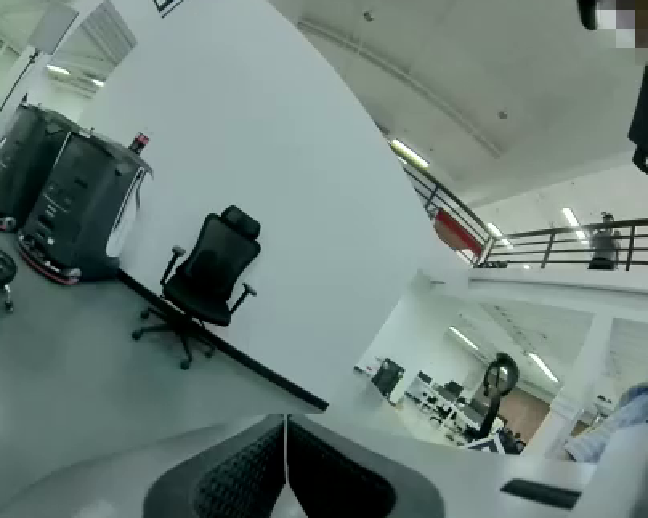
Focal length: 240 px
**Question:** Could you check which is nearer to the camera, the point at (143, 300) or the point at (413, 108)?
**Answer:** The point at (143, 300).

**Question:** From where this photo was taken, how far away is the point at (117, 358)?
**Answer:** 0.99 metres.

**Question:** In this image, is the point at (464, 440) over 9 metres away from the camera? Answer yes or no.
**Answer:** No.

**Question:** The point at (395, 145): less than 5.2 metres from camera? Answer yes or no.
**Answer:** No.

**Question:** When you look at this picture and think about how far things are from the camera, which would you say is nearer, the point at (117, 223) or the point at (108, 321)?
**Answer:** The point at (108, 321).

